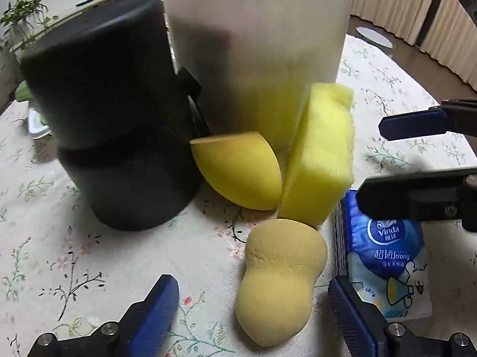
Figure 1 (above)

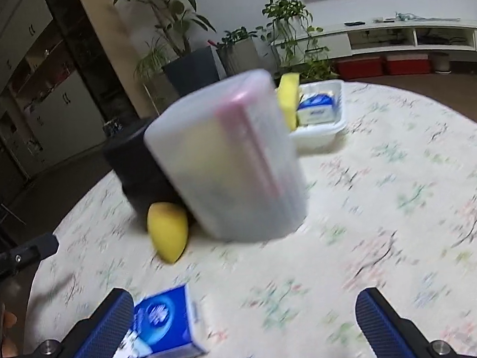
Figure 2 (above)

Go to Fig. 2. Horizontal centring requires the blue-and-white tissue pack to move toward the right.
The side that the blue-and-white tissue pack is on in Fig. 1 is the right.
